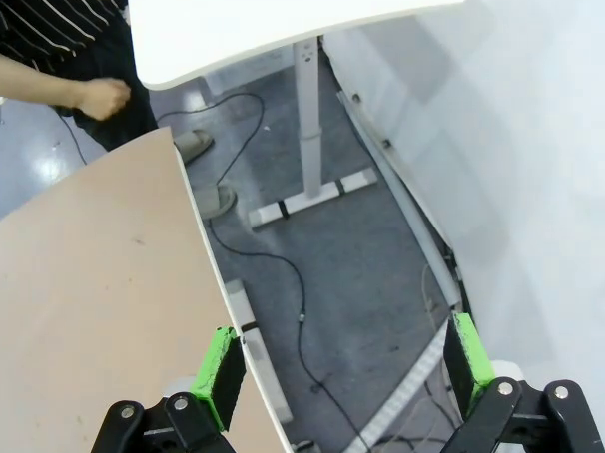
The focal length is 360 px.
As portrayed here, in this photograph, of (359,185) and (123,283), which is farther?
(359,185)

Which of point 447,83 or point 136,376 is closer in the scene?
point 136,376

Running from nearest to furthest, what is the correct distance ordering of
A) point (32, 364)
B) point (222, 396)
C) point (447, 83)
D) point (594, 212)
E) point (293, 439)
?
point (222, 396) < point (32, 364) < point (594, 212) < point (447, 83) < point (293, 439)

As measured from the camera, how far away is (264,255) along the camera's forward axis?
121.8 cm

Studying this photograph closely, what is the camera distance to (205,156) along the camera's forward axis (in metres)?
1.36

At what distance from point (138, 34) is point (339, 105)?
1.01 metres

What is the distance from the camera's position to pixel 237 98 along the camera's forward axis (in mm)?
1445

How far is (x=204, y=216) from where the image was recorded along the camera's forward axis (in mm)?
1264

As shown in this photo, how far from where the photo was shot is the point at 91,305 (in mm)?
356

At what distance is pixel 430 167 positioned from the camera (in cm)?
99.8

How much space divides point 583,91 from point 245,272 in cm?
107.8

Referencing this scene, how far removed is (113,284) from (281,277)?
845 millimetres

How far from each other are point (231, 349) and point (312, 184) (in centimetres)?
105.2

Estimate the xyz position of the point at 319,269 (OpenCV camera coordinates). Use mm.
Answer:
(58, 145, 1195)

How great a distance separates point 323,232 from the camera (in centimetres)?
123.4

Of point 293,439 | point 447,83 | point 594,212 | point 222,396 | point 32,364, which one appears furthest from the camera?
point 293,439

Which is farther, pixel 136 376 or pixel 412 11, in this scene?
pixel 412 11

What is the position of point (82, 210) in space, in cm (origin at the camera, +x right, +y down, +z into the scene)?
(-27.5, -2.1, 39.3)

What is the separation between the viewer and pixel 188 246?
1.233ft

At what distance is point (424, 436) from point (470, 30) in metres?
1.17

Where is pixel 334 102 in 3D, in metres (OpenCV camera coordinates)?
(0.130, -0.501, 1.391)

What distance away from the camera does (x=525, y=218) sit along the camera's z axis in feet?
2.19

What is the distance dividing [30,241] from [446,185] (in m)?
0.96
